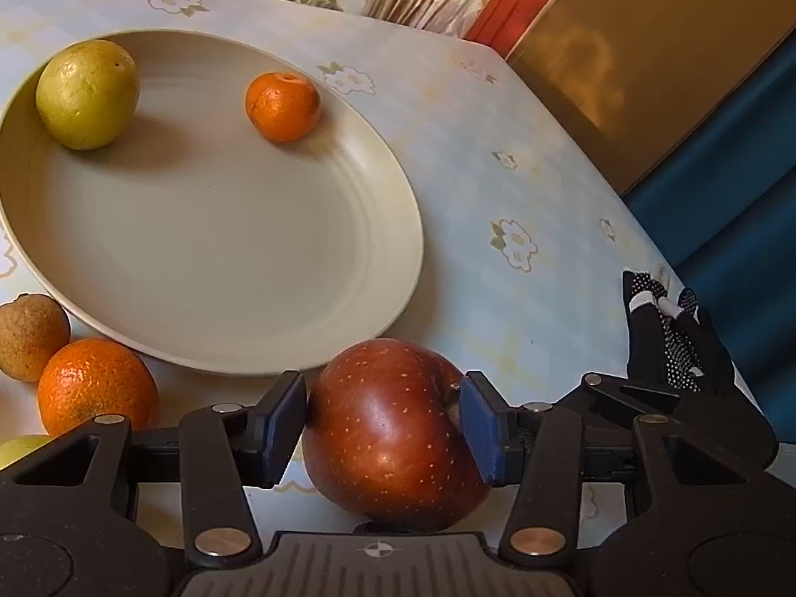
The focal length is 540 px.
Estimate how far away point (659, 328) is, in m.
0.321
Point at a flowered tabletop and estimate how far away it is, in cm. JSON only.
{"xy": [533, 289], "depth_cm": 32.3}
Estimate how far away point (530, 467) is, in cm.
7.9
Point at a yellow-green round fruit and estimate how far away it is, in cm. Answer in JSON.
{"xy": [86, 94], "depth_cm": 18.0}
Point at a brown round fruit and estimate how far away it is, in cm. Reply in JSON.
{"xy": [28, 336], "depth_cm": 13.4}
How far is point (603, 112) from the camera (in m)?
0.760
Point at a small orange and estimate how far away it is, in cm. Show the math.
Pixel: (284, 105)
Opposite edges: (245, 109), (321, 106)
Span in pixels = √((321 − 245)² + (109 − 106)²) = 76 px
Physical span ≈ 3.9 cm
Distance = focal length × physical span ÷ span in pixels = 540 × 3.9 ÷ 76 = 27.7 cm
